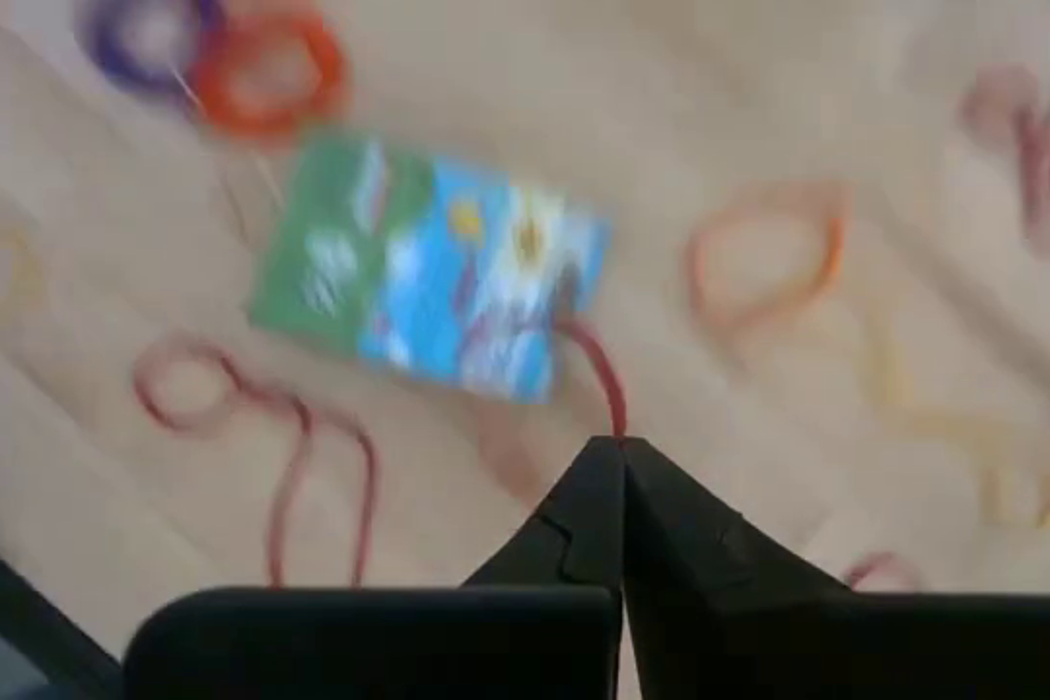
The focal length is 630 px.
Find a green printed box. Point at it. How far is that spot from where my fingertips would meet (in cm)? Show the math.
Where the fingertips would meet: pixel (627, 461), depth ≈ 10.9 cm
Green printed box: pixel (426, 273), depth ≈ 22.0 cm
Forward = object depth - fingertip depth = 22.0 - 10.9 = 11.1 cm
Right of the fingertips ≈ -5.9 cm
Down from the fingertips ≈ -4.7 cm
Distance = √(forward² + right² + down²) = √(11.1² + (-5.9)² + (-4.7)²) = 13.4 cm
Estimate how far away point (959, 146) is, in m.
0.26
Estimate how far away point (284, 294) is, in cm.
21.7
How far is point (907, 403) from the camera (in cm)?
25.3
